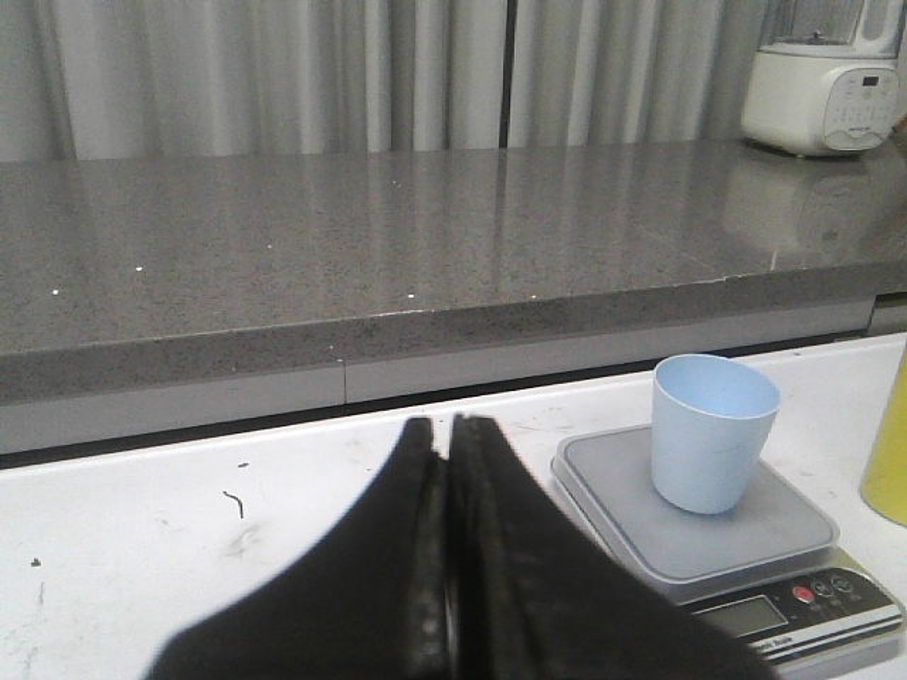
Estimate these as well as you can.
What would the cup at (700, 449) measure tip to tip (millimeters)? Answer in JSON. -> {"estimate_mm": 103}
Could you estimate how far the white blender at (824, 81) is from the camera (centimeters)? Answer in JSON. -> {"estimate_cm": 112.1}
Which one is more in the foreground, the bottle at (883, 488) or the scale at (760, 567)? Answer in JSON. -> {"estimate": "scale"}
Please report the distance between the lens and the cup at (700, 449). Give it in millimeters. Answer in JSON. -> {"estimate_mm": 423}
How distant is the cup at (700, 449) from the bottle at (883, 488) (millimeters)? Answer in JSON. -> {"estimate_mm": 187}
